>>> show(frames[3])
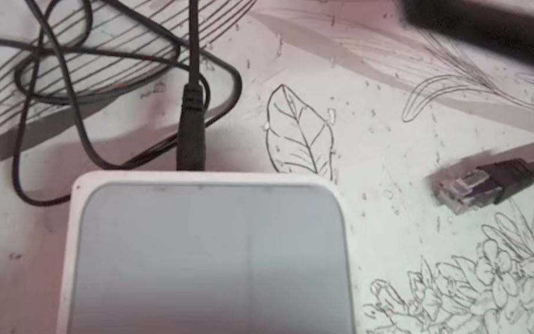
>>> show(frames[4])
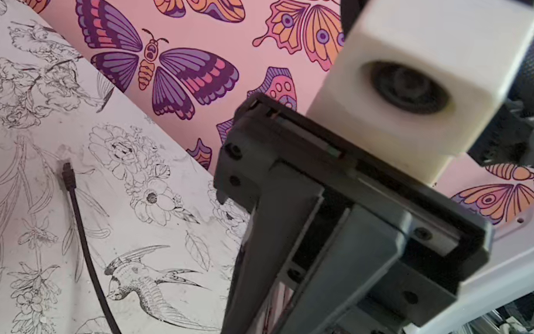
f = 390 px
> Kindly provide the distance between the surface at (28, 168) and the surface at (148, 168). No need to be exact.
18 cm
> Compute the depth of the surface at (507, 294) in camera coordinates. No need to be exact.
41 cm
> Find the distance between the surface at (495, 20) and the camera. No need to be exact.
8 cm
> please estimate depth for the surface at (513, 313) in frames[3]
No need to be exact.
17 cm
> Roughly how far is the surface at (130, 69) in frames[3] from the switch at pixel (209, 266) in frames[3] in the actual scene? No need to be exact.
7 cm
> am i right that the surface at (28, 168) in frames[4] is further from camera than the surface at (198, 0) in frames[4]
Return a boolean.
false
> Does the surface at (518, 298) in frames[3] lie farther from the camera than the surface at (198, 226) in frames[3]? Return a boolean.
true
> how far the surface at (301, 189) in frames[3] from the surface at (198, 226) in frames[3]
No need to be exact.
3 cm
